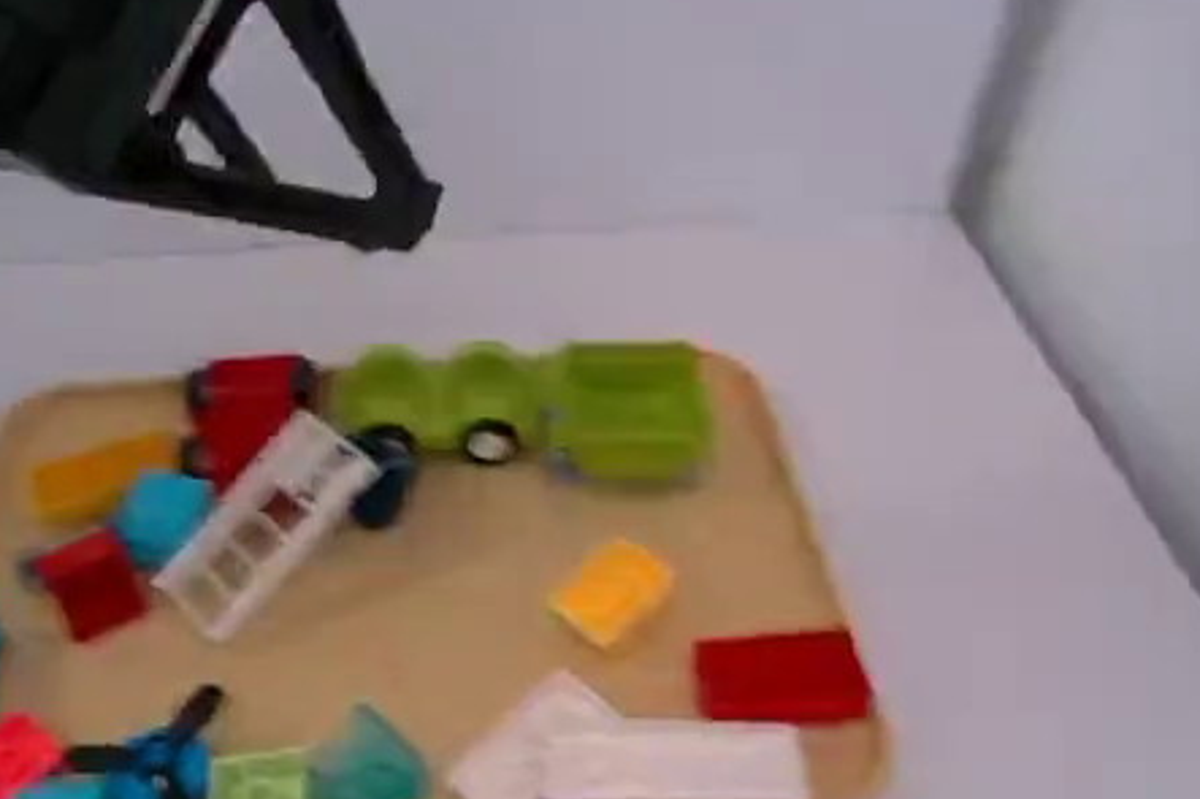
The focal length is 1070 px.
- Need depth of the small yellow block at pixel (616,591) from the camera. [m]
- Estimated at 0.439 meters.
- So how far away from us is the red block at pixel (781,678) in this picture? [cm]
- Close to 40.9 centimeters.
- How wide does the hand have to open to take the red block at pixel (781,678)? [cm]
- Around 3.6 centimeters, I'd say.
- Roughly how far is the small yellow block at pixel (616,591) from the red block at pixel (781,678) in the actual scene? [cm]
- About 7.5 centimeters, straight-line.
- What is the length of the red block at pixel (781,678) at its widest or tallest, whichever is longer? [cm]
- 6.7 centimeters end to end.
